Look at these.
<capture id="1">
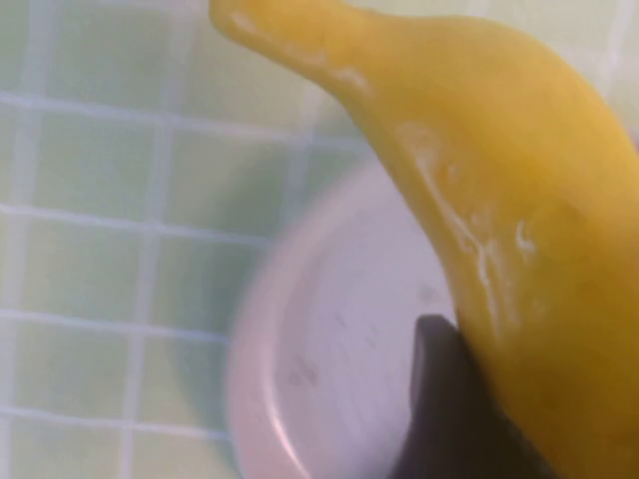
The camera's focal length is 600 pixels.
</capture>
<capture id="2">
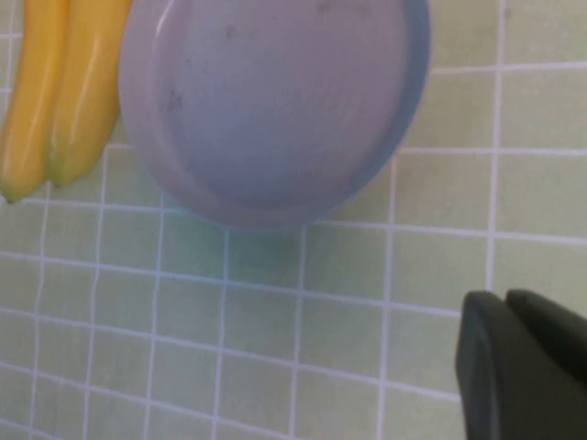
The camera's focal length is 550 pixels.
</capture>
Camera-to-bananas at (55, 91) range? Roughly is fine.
About 14 inches from the camera.
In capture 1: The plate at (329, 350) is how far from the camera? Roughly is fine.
Estimated at 9 inches.
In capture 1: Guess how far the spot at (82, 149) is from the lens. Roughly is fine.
Close to 9 inches.
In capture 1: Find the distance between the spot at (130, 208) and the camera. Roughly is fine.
The spot at (130, 208) sits about 9 inches away.
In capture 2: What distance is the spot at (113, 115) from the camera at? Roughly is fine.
Maybe 14 inches.
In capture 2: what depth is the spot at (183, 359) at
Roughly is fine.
The depth is 14 inches.
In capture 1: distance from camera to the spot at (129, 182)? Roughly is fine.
About 9 inches from the camera.
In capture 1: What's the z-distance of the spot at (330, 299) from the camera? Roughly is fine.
Estimated at 9 inches.
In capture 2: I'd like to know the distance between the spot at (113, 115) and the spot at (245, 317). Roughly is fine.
Roughly 6 inches in a straight line.
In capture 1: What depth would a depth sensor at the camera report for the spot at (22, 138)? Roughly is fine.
Looks like 9 inches.
